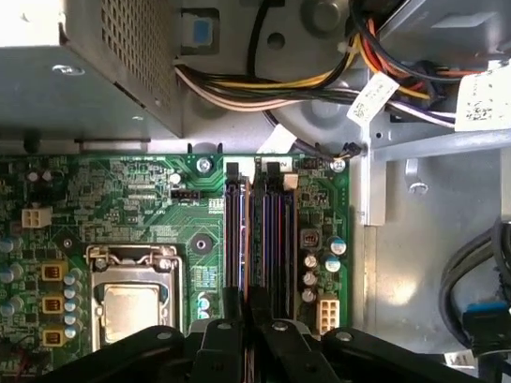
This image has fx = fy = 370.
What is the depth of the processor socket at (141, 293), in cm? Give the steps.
Actual size ~ 5.0 cm
Edges: (92, 297), (182, 291)
Apparent size = sqrt((182 - 92)**2 + (297 - 291)**2) = 90 px
Distance from the camera = focal length * actual size / apparent size = 370 * 5.0 / 90 = 20.6 cm
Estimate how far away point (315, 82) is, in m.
0.20
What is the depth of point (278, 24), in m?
0.21
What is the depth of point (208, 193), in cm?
20.3
